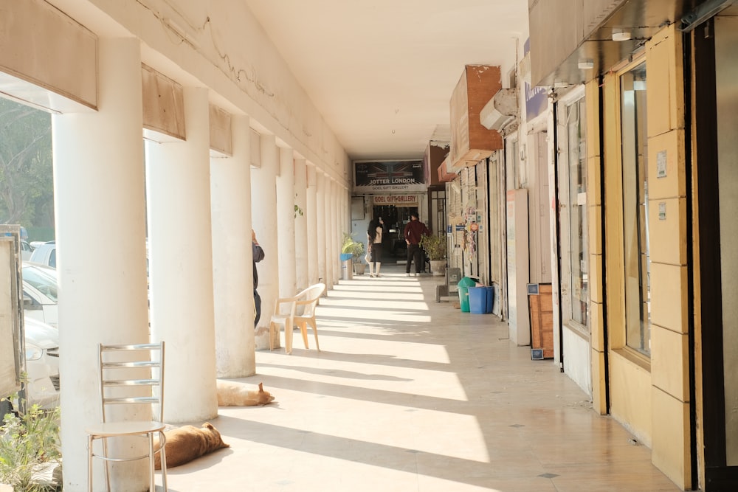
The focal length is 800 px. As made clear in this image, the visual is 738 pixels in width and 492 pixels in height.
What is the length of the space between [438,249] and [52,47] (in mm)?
19417

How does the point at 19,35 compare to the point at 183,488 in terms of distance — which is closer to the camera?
the point at 19,35

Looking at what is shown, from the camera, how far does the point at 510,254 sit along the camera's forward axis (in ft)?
34.1

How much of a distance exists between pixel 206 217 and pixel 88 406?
2.34 m

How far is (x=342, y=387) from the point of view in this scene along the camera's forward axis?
25.0ft

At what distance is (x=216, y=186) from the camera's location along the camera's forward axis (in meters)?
8.16

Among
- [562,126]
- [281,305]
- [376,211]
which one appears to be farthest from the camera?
[376,211]

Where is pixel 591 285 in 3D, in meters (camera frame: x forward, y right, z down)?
(6.27, 1.75, 0.31)

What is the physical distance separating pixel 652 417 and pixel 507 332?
6142 mm

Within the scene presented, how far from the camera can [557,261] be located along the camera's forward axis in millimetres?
8102

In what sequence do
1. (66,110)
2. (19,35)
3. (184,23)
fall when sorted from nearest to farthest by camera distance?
(19,35)
(66,110)
(184,23)

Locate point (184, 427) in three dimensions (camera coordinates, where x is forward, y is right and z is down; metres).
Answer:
(5.32, -1.23, 1.21)

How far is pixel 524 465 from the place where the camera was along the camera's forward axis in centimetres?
493

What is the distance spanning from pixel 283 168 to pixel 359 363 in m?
4.29

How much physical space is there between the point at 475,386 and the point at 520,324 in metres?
2.56

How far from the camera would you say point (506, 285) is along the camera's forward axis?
11.5 metres

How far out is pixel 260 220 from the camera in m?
10.1

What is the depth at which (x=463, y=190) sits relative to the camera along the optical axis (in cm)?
1775

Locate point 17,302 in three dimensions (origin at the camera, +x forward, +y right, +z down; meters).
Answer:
(5.08, -2.24, 0.36)

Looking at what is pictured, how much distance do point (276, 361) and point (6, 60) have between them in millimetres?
6120

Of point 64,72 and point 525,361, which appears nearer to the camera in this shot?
point 64,72

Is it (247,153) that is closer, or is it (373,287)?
(247,153)

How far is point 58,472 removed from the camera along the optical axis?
461 cm
